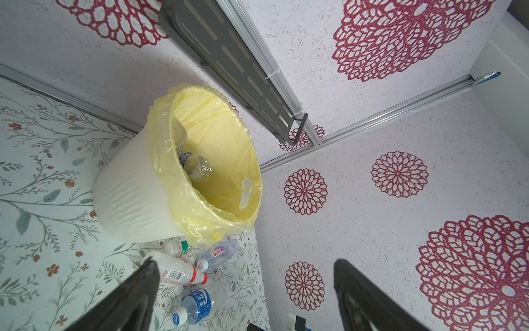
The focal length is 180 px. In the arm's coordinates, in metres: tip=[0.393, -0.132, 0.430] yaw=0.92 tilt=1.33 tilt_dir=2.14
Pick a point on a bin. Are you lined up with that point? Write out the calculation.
Bin: at (134, 189)
Spot straight below the gripper: (23, 308)
Gap right in the picture ≈ 0.023 m
Gap up in the picture ≈ 0.148 m
Picture right, in the arm's axes = (cos(yaw), sin(yaw)) = (cos(0.92), sin(0.92)) = (0.606, 0.796)
Picture up, in the arm's axes = (-sin(yaw), cos(yaw)) = (-0.796, 0.606)
Move = gap right × picture right + gap up × picture up = 0.023 × (0.606, 0.796) + 0.148 × (-0.796, 0.606) = (-0.104, 0.108) m
Target = tip + move = (0.393, -0.132) + (-0.104, 0.108) = (0.289, -0.024) m
Length of the move = √((-0.104)² + 0.108²) = 0.150 m
Lined up (within 0.02 m)? 0.150 ≥ 0.02, so no
